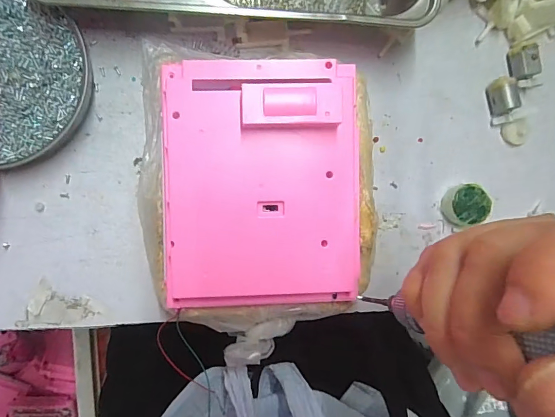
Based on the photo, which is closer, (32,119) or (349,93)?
(349,93)

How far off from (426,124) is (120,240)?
264mm

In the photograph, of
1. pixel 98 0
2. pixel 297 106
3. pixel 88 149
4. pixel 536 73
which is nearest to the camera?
pixel 297 106

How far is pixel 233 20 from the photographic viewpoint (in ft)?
0.954

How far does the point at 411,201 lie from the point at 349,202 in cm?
9.3

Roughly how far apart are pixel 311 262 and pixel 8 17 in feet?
0.897

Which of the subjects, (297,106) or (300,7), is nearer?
(297,106)

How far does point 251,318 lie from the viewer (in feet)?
0.897

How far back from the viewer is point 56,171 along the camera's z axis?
287 mm

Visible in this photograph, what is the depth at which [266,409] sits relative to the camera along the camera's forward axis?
0.312 meters

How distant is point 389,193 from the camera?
0.318 metres

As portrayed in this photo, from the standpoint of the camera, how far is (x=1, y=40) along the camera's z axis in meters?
0.270

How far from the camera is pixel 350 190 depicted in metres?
0.252

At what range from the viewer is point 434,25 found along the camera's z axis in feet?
1.041

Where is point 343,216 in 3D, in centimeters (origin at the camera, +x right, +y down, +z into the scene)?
(4.3, 0.5, 25.2)

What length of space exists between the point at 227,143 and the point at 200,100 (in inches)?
1.26

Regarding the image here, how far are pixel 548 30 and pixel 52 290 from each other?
0.452 m

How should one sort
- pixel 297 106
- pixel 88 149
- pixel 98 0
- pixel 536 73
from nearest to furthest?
1. pixel 297 106
2. pixel 98 0
3. pixel 88 149
4. pixel 536 73

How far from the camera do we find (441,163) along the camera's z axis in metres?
0.324

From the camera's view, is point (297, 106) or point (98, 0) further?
point (98, 0)

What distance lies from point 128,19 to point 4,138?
126 millimetres

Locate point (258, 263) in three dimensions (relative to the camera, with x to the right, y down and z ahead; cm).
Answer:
(-1.2, 3.6, 25.1)

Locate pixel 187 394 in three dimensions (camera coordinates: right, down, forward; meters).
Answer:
(-0.083, 0.172, 0.351)
